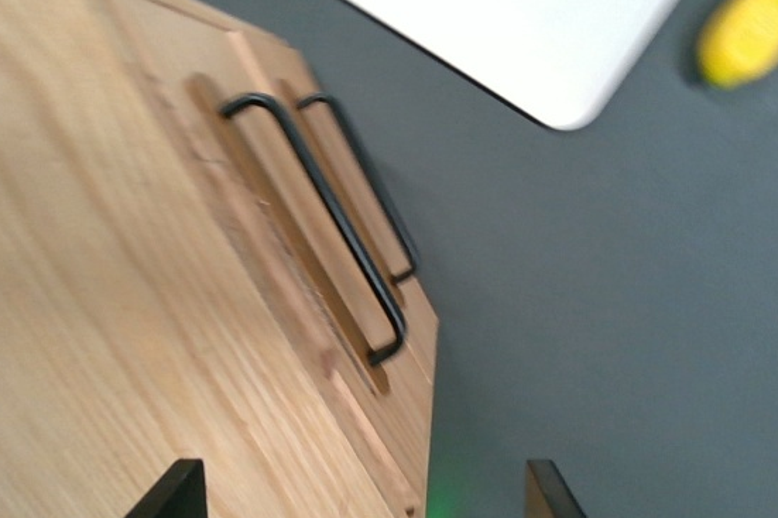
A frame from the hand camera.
Operator check: the thin dark bar handle @ (x=250, y=99) left or right of TCP? left
Teleop question: on the wrist feed, do I drive up or down to aim at the thin dark bar handle @ (x=250, y=99)? up
What forward distance along the approach axis separates the fingertips from the thin dark bar handle @ (x=250, y=99)? approx. 14.5 cm
